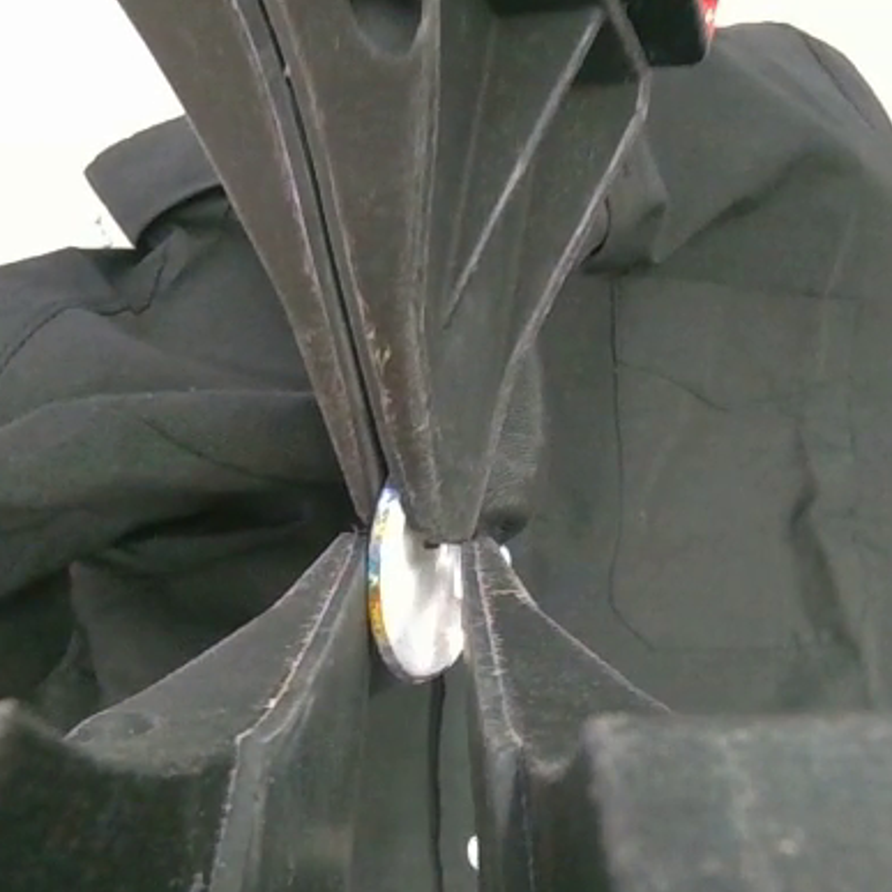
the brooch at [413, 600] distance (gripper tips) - 0.4 inches
